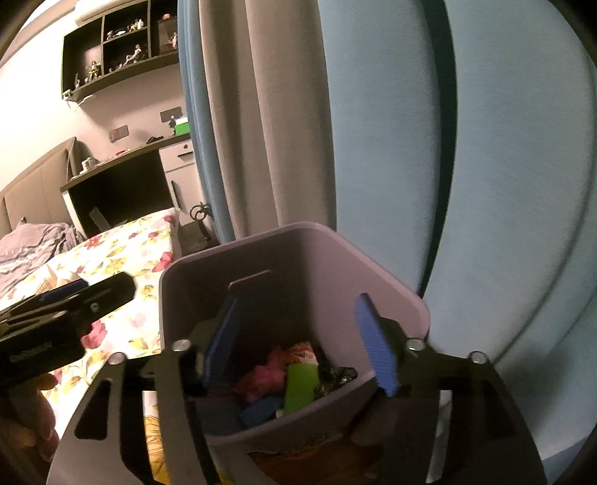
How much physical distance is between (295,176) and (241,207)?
0.17 meters

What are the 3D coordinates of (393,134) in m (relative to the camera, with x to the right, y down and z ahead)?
(0.077, -0.087, 0.163)

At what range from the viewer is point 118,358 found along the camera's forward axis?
6.1 cm

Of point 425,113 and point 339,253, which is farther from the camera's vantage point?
point 339,253

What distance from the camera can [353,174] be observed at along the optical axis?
231mm

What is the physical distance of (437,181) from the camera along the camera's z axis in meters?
0.15

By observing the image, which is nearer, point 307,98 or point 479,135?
point 479,135

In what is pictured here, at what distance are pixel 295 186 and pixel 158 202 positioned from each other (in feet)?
4.56

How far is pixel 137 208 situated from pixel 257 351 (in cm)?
150.0

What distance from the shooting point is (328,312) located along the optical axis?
0.37 m

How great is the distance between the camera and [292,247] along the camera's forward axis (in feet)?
1.14

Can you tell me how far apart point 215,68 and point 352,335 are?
18.64 inches

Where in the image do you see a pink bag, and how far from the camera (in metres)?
(268, 373), 0.369 metres

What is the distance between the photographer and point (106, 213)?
49.42 inches

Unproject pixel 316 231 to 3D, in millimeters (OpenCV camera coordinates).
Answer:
(26, -16, 327)

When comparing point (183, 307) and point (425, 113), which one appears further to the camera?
point (183, 307)

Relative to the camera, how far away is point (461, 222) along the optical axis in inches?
4.95

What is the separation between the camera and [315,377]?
0.36 metres
